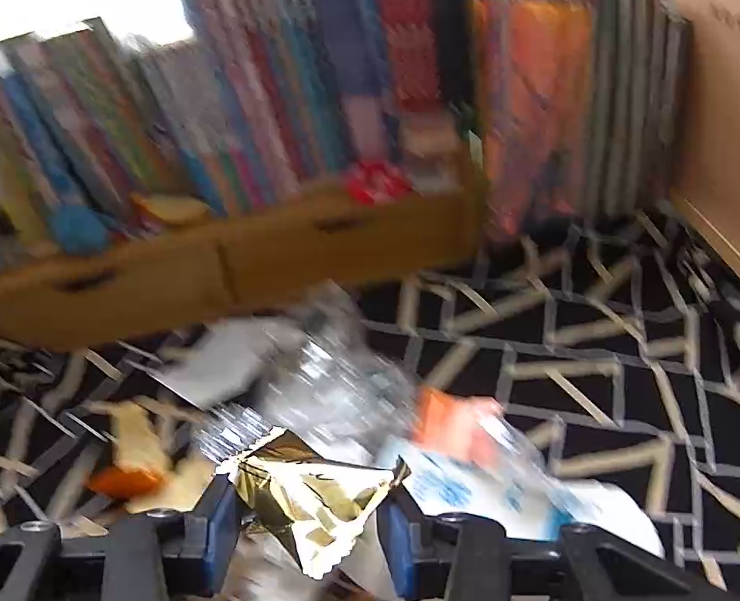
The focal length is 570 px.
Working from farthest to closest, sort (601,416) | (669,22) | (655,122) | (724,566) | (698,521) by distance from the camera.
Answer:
(655,122), (669,22), (601,416), (698,521), (724,566)

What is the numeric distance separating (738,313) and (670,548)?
204mm

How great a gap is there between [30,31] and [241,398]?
0.385m

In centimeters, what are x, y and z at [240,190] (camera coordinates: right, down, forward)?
(-11.3, -9.9, 49.8)

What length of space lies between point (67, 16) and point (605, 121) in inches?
19.76

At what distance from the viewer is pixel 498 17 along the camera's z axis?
422mm

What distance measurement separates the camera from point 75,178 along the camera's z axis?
1.623 ft

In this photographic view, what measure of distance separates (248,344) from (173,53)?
0.825ft

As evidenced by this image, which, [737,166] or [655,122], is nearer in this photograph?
[737,166]

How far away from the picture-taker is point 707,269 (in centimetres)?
46.2

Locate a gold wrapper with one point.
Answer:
[309,503]

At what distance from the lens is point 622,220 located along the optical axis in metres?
0.523

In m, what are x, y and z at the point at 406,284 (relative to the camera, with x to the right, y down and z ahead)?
(0.034, -0.015, 0.530)

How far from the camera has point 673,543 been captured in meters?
0.292

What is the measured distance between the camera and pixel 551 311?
0.489 m

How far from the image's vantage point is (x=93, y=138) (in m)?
0.482

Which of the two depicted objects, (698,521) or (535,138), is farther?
(535,138)

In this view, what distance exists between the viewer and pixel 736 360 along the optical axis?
15.96 inches
